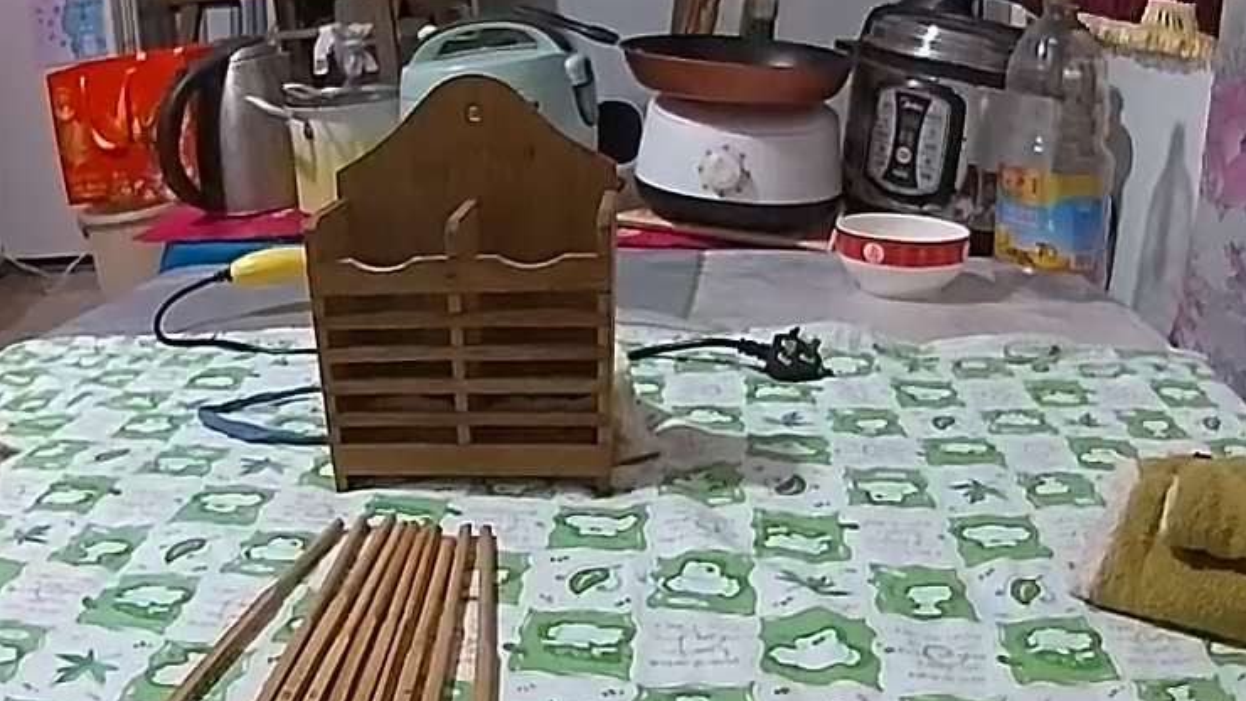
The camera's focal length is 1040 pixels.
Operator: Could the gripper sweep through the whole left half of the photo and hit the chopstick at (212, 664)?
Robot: yes
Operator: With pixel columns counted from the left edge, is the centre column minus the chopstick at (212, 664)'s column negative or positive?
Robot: positive
